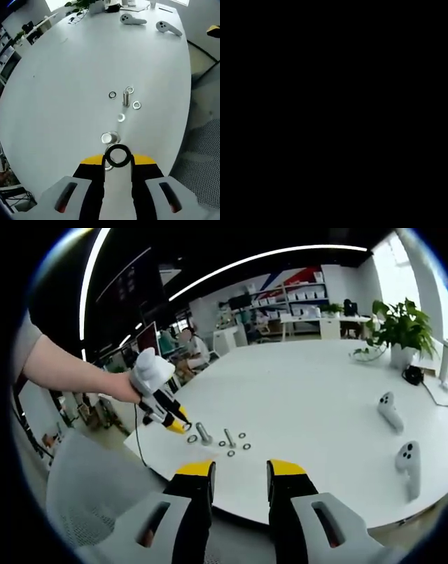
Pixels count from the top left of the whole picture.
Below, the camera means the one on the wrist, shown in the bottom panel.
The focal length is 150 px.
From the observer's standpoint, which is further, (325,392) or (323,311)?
(323,311)

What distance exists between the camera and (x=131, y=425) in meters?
1.893

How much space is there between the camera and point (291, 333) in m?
4.607

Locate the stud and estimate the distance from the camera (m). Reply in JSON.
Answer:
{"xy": [203, 432], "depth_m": 0.379}

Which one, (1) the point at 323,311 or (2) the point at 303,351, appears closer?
(2) the point at 303,351

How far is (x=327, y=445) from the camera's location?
0.904 ft

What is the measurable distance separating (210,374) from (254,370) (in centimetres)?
28.5

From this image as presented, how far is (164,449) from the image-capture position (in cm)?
41.4

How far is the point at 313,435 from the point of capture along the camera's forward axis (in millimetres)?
315

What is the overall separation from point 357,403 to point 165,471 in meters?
0.585

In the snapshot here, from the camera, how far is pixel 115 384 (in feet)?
0.738

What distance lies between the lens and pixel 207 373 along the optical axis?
91.8cm

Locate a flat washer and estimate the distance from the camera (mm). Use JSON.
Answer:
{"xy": [192, 439], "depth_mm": 428}

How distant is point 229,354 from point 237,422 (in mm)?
876

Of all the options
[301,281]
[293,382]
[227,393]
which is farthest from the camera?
[301,281]

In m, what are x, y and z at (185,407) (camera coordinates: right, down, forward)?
(-0.213, 0.047, 0.613)

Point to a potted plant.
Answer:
(402,326)

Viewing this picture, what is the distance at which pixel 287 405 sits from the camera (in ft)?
1.443

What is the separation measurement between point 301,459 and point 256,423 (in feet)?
0.565

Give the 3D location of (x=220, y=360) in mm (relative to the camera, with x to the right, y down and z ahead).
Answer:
(-112, -284, 1122)
